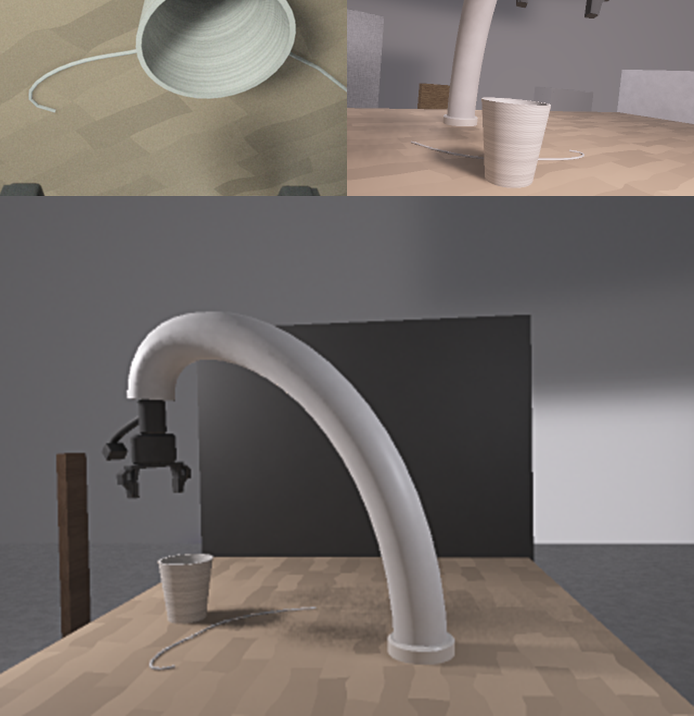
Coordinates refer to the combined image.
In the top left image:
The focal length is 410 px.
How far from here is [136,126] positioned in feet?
1.404

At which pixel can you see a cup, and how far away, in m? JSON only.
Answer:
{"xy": [211, 16], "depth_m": 0.292}

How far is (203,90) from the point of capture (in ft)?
0.837

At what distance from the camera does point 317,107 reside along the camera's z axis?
42.1cm

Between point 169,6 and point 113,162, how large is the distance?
245 millimetres

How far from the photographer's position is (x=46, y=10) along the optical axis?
31.7 cm

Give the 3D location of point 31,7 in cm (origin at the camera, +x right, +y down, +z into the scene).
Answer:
(-11.0, -7.1, 31.4)

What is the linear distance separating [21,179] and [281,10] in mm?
390

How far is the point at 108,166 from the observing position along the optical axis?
1.578 feet

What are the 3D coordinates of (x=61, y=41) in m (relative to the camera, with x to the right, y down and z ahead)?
(-0.094, -0.047, 0.340)

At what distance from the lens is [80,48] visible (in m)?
0.347

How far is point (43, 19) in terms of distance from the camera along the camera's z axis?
1.060ft

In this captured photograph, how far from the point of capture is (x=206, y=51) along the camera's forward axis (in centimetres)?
27.4
